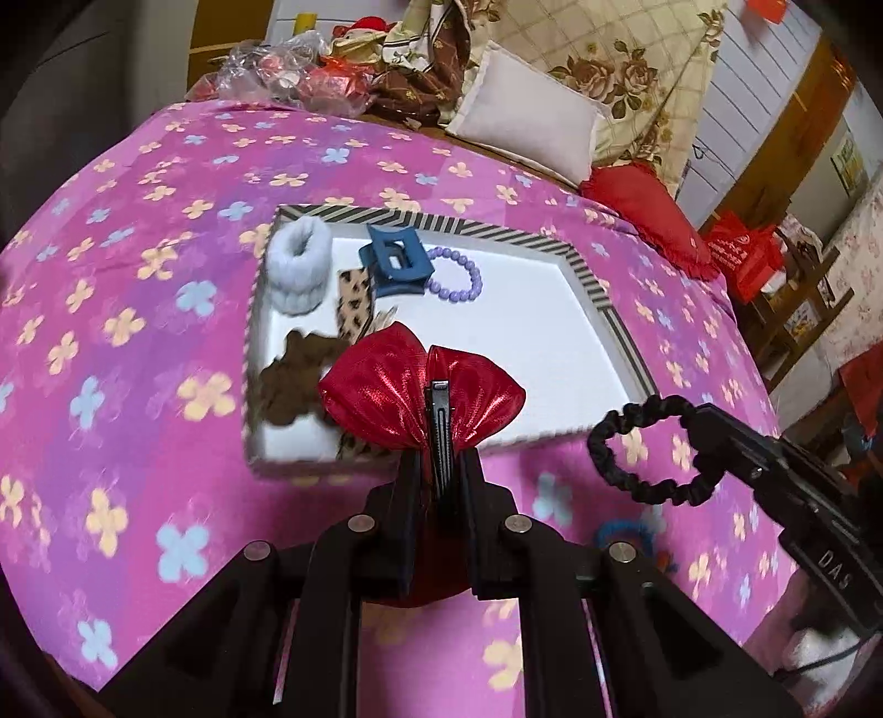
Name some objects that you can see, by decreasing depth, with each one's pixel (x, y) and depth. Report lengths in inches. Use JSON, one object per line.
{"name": "white pillow", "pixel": [512, 109], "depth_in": 26.4}
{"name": "red pillow", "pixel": [634, 191], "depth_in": 26.3}
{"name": "purple bead bracelet", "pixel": [434, 286], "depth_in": 11.4}
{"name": "blue hair tie", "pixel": [607, 533], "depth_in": 8.6}
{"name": "light grey fluffy scrunchie", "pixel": [299, 254], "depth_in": 8.4}
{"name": "brown scrunchie", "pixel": [288, 391], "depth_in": 7.0}

